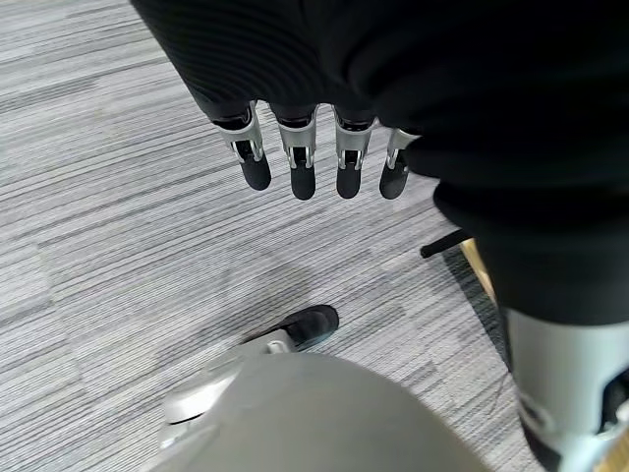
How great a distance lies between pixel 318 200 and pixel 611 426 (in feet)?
1.824

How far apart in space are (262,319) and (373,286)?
0.213m

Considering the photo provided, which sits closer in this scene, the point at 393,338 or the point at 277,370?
the point at 277,370

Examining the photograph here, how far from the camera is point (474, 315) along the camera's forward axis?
60.5cm

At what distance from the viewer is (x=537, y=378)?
7.5 centimetres

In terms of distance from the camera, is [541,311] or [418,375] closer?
[541,311]

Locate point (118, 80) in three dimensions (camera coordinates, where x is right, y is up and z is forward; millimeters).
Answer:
(-379, 325, 571)

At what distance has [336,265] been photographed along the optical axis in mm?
575

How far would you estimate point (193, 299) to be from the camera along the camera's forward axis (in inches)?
19.57

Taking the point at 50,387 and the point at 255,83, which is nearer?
the point at 255,83

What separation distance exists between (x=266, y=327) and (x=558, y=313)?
486 mm

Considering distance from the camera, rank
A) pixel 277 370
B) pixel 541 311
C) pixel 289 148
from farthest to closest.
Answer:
pixel 277 370
pixel 289 148
pixel 541 311

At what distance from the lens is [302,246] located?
56.9cm

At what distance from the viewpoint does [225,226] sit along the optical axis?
1.786 feet

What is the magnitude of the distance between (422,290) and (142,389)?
0.496 metres

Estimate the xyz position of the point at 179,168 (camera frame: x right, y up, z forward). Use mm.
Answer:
(-256, 154, 552)

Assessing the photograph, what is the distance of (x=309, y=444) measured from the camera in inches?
4.24

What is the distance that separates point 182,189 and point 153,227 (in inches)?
3.30

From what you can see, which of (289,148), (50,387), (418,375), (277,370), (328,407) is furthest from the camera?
(418,375)

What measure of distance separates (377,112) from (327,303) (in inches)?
19.52

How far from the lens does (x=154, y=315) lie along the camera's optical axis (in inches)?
18.81

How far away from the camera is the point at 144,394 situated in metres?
0.447

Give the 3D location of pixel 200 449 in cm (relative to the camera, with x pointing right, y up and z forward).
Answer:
(-4.8, -7.7, 12.1)
